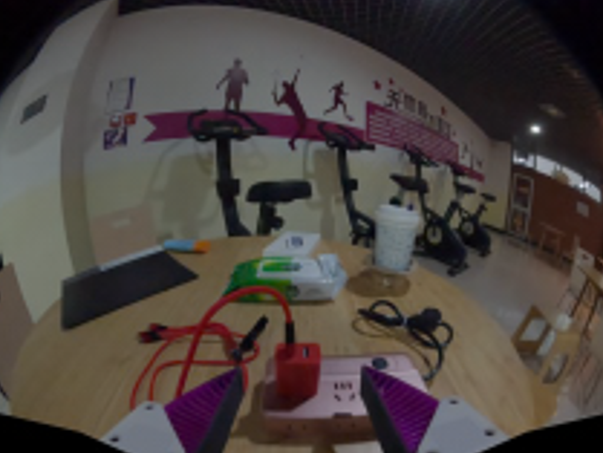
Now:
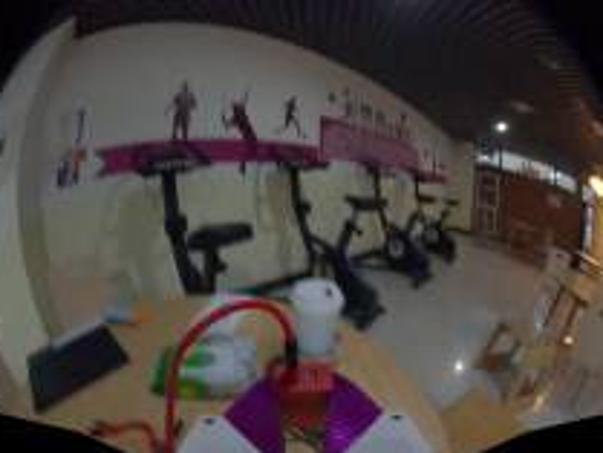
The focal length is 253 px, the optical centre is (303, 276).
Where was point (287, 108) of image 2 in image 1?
[335, 91]
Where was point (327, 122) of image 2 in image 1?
[373, 108]
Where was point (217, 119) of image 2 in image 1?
[269, 96]
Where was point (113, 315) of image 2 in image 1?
[174, 246]
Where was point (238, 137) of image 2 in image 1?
[288, 113]
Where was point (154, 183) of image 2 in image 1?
[206, 149]
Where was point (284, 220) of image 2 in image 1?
[329, 198]
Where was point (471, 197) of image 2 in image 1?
[506, 197]
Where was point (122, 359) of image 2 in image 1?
[186, 277]
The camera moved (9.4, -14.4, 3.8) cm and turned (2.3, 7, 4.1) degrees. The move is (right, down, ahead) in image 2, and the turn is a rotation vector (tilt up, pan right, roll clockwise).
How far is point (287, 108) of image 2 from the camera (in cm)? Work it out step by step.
Same point in image 1: (335, 91)
Lens distortion: too large to triangulate
Estimated depth: about 206.7 cm
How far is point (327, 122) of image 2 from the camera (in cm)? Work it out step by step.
Same point in image 1: (373, 108)
Lens distortion: too large to triangulate
Estimated depth: about 243.6 cm
